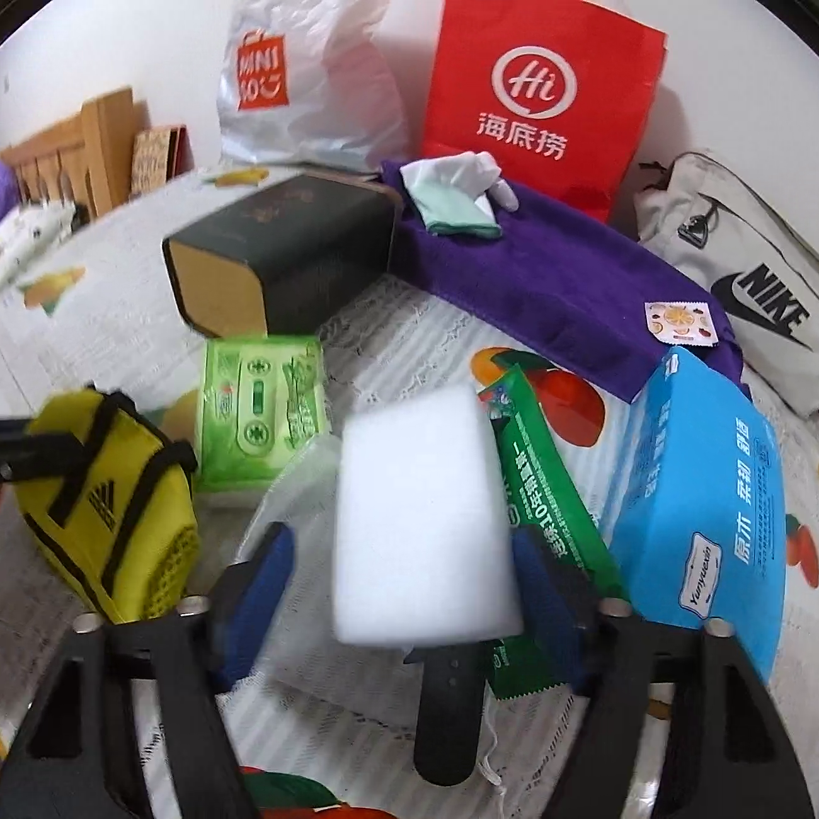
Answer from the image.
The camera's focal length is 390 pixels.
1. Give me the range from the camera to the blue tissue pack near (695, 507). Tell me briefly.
Roughly 110 millimetres.
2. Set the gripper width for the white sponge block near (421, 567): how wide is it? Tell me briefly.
Close to 50 millimetres.
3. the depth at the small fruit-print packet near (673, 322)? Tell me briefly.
Approximately 263 millimetres.
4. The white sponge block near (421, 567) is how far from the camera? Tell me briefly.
Looks like 98 millimetres.
